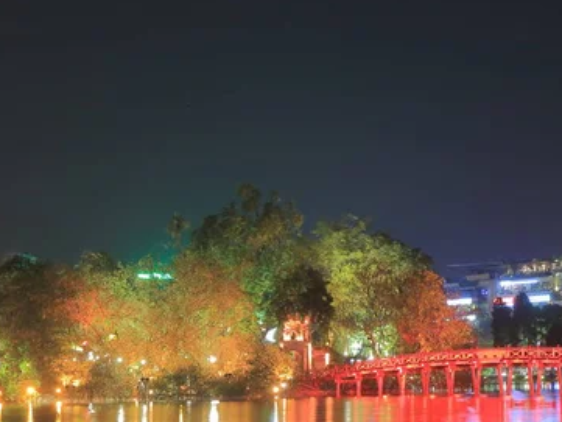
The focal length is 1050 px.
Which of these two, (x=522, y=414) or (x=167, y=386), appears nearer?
(x=522, y=414)

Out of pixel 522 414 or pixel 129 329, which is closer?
pixel 522 414

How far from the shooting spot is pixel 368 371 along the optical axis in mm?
79407

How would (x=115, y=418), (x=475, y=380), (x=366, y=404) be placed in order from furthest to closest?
(x=475, y=380) → (x=366, y=404) → (x=115, y=418)

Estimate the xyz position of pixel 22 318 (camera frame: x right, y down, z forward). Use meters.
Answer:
(-16.60, 6.90, 66.85)

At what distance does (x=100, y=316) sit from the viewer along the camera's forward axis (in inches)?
2714

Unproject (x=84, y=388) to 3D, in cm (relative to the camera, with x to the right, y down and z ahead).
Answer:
(-1296, 1173, 6880)

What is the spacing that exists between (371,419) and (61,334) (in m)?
27.0

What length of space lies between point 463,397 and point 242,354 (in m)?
17.2

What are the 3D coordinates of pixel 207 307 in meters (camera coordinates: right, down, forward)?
(-5.05, 6.67, 72.43)

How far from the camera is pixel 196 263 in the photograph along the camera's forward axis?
74.4m

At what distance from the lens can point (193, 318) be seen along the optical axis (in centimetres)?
7193

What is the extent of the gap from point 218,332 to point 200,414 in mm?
22392

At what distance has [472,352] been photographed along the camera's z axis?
76714mm

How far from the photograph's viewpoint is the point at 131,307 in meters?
70.7

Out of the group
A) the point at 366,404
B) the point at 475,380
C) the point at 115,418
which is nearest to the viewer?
the point at 115,418

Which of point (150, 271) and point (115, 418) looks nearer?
point (115, 418)

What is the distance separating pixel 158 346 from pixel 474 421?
29.0 m

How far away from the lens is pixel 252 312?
77.4 metres

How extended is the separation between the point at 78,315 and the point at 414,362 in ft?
83.8

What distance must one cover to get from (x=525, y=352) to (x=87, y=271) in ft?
107

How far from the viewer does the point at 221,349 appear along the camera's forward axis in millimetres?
73378

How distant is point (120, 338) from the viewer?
6962 cm
